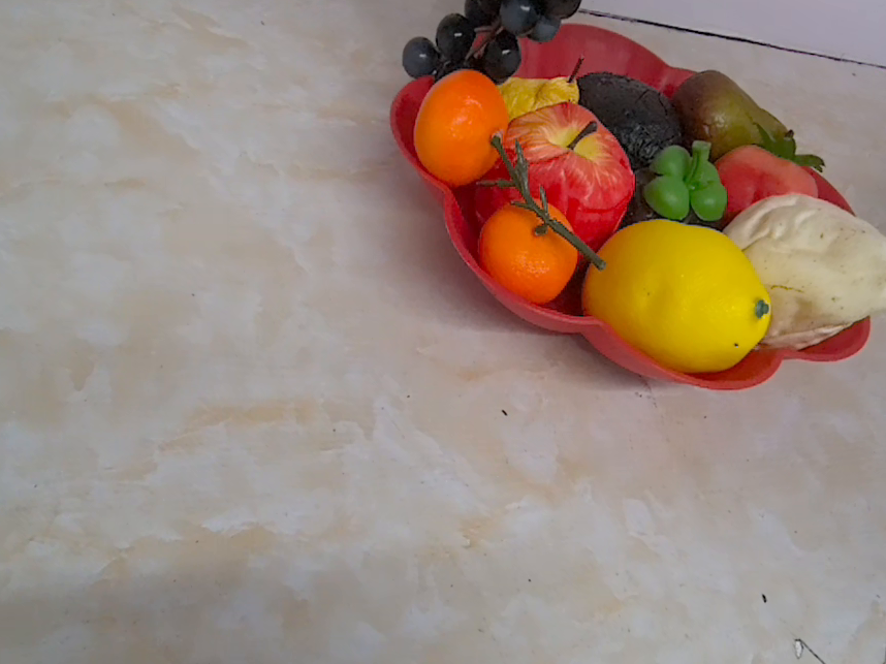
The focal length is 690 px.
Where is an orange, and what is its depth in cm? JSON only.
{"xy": [457, 122], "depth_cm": 28.6}
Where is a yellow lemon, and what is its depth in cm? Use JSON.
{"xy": [677, 294], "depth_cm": 27.5}
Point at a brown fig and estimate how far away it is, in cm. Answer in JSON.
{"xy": [719, 112], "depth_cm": 38.0}
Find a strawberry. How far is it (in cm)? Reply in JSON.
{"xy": [757, 176], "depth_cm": 35.8}
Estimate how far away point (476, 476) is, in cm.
28.4
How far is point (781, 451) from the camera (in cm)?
33.7
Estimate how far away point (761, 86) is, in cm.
55.8
